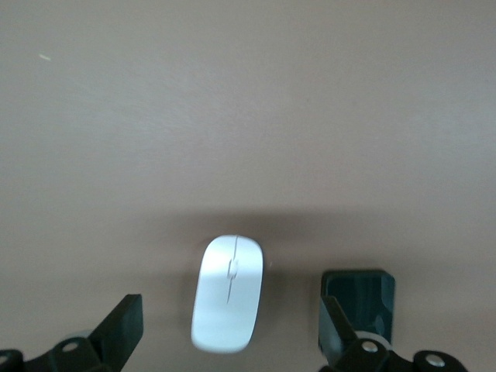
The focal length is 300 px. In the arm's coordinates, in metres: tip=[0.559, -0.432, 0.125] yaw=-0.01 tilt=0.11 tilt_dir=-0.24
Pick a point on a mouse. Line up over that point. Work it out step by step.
Mouse: pixel (231, 269)
Going straight down, the gripper lands at: (225, 240)
Offset right in the picture ≈ 0.004 m
Offset up in the picture ≈ -0.025 m
Picture right, in the arm's axes = (cos(yaw), sin(yaw)) = (cos(-0.01), sin(-0.01)) = (1.000, -0.010)
Picture up, in the arm's axes = (-sin(yaw), cos(yaw)) = (0.010, 1.000)
Move = offset right * picture right + offset up * picture up = 0.004 * (1.000, -0.010) + (-0.025) * (0.010, 1.000) = (0.004, -0.025) m
Goal = tip + move = (0.559, -0.432) + (0.004, -0.025) = (0.563, -0.457) m
Length of the move = sqrt(0.004^2 + (-0.025)^2) = 0.025 m
Lined up already (within 0.02 m)? 0.025 >= 0.02, so no
